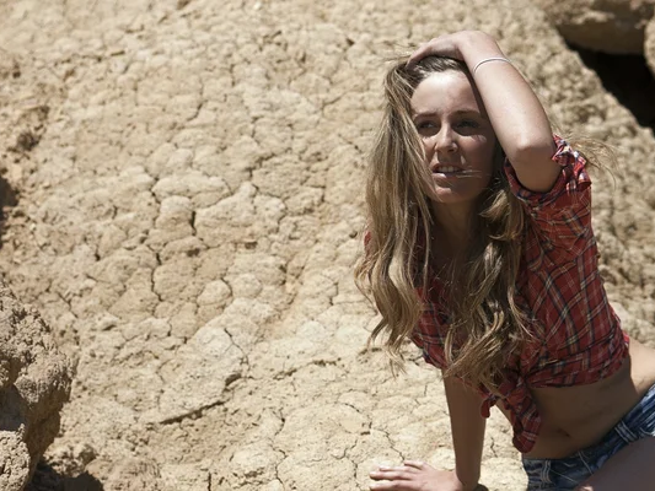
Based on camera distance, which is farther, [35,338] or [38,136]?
[38,136]

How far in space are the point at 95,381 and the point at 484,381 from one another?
1.28 meters

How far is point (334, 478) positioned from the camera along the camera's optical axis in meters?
2.44

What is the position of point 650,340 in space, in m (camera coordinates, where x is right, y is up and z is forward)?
(0.96, -0.28, 2.99)

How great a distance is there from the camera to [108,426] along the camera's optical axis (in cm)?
273

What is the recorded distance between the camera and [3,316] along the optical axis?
7.22 feet

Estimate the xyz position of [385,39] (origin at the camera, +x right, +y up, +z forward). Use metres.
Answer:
(0.21, 0.74, 3.60)

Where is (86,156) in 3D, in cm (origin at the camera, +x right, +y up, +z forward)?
(-80, 30, 336)

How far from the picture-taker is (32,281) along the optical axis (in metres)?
3.08

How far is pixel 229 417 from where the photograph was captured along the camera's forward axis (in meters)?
2.71

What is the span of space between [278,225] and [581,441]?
1356 millimetres

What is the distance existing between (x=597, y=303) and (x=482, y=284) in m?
0.24

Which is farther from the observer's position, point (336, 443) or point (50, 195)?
point (50, 195)

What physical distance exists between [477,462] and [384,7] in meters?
1.98

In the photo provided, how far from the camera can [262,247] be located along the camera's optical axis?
10.2 feet

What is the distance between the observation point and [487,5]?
3.79 metres

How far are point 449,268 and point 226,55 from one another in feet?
5.70

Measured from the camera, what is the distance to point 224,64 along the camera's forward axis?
350cm

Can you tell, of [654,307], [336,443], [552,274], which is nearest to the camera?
[552,274]

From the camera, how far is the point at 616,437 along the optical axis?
2040 millimetres

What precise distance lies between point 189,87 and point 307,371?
3.89ft

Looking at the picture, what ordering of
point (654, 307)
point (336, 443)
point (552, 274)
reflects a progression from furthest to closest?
point (654, 307), point (336, 443), point (552, 274)

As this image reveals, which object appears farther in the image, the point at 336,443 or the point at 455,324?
the point at 336,443
